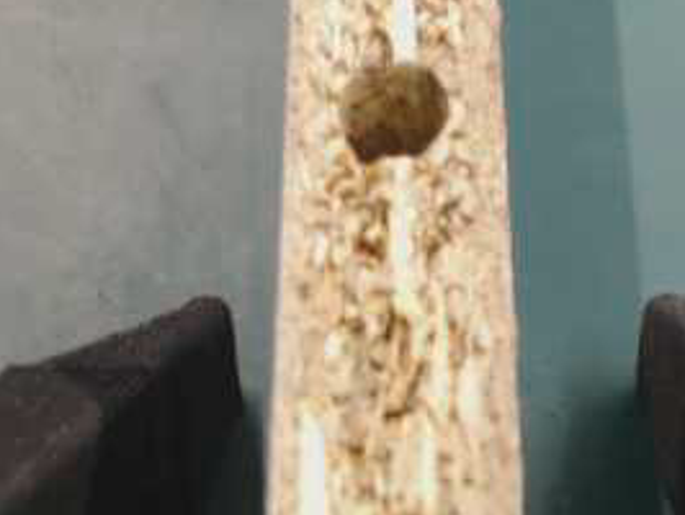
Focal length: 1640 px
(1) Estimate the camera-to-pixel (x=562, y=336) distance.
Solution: About 6.7 inches.
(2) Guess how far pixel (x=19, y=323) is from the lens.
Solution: About 6.6 inches.
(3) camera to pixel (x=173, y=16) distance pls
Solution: About 6.6 inches.
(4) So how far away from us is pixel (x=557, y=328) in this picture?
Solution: About 6.7 inches.
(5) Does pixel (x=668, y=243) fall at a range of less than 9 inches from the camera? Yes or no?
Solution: Yes.
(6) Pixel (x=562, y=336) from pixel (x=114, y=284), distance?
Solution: About 1.8 inches.
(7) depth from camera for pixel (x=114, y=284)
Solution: About 6.7 inches.
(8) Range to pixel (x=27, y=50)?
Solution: About 6.6 inches.
